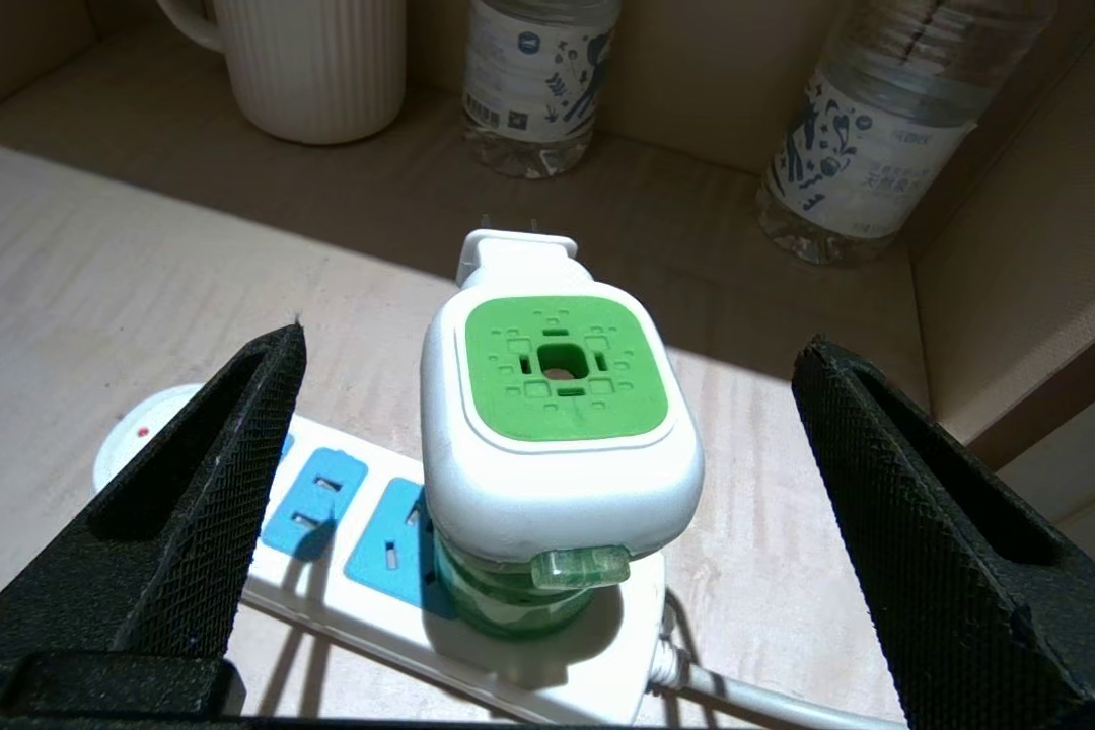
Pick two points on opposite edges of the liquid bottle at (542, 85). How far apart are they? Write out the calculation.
Real size ≈ 6.4 cm
Endpoints: (465, 79), (600, 91)
Size in pixels = √((600 - 465)² + (91 - 79)²) = 136 px
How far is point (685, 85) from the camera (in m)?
0.342
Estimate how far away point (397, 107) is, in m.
0.351
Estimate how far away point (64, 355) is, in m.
0.245
